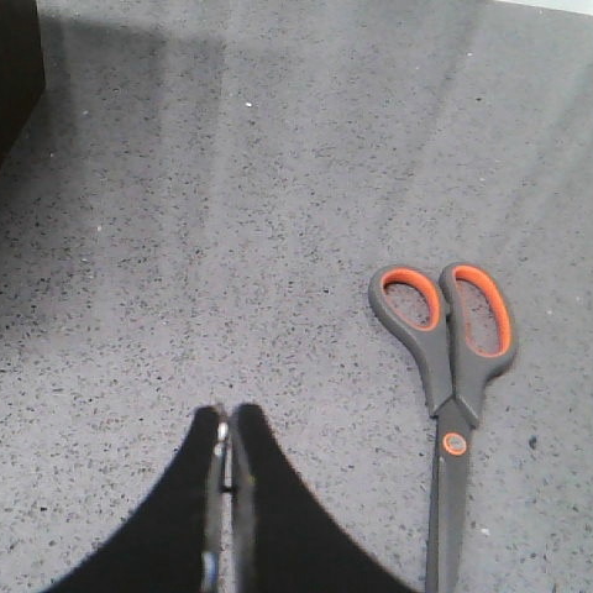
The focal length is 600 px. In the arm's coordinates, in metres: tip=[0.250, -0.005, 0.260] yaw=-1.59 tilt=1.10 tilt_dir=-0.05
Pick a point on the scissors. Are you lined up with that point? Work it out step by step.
Scissors: pixel (457, 371)
Where the gripper would land, going straight down: below the picture
Offset right in the picture ≈ 0.123 m
Offset up in the picture ≈ 0.117 m
Picture right, in the arm's axes = (cos(yaw), sin(yaw)) = (cos(-1.59), sin(-1.59)) = (-0.019, -1.000)
Picture up, in the arm's axes = (-sin(yaw), cos(yaw)) = (1.000, -0.019)
Move = offset right · picture right + offset up · picture up = 0.123 · (-0.019, -1.000) + 0.117 · (1.000, -0.019) = (0.115, -0.125) m
Target = tip + move = (0.250, -0.005) + (0.115, -0.125) = (0.365, -0.130) m
Distance to move = √(0.115² + (-0.125)²) = 0.170 m
Lined up (within 0.02 m)? 0.170 ≥ 0.02, so no
